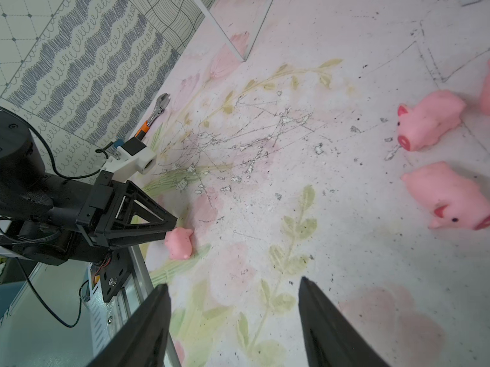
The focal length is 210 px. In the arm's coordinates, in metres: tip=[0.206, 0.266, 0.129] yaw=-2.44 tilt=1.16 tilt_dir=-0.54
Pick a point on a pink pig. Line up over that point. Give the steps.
Pink pig: pixel (446, 193)
Spot straight below the gripper: (317, 309)
Offset right in the image ≈ 0.101 m
Offset up in the image ≈ 0.055 m
Image right, in the arm's axes = (cos(yaw), sin(yaw)) = (cos(-2.44), sin(-2.44)) = (-0.764, -0.645)
Image up, in the arm's axes = (-sin(yaw), cos(yaw)) = (0.645, -0.764)
Move = offset right × image right + offset up × image up = 0.101 × (-0.764, -0.645) + 0.055 × (0.645, -0.764) = (-0.042, -0.107) m
New position = tip + move = (0.206, 0.266) + (-0.042, -0.107) = (0.164, 0.159) m
Distance to move = √((-0.042)² + (-0.107)²) = 0.115 m
Lined up before moving (within 0.02 m)? 0.115 ≥ 0.02, so no
